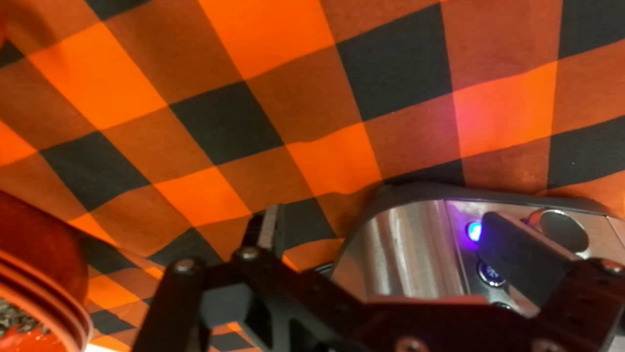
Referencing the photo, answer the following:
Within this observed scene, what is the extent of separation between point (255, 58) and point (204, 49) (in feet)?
0.07

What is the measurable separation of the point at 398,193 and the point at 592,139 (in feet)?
0.29

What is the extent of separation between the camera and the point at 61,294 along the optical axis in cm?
17.5

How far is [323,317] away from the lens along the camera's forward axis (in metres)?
0.08

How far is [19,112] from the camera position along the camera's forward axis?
164mm

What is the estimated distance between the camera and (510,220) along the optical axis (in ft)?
0.46

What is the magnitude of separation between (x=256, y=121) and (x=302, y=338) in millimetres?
96

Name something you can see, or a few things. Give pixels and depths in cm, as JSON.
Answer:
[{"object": "dark blue button", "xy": [489, 274], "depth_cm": 15.8}, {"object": "blue-lit button", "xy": [473, 231], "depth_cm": 16.4}, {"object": "red bowl", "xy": [53, 298], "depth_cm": 17.1}, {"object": "round knob", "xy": [563, 232], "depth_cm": 16.6}]

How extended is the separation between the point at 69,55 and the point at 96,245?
0.13 m

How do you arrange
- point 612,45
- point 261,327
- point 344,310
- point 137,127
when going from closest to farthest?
point 344,310 < point 261,327 < point 612,45 < point 137,127

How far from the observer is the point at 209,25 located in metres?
0.13

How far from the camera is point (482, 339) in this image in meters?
0.09

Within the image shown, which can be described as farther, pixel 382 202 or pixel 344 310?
pixel 382 202

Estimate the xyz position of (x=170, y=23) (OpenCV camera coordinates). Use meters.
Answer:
(-0.053, -0.058, 0.135)

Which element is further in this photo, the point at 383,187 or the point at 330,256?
the point at 330,256

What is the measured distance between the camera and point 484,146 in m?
0.17

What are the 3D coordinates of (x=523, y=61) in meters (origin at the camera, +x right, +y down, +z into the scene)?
(0.082, -0.045, 0.140)

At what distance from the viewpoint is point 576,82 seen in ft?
0.47
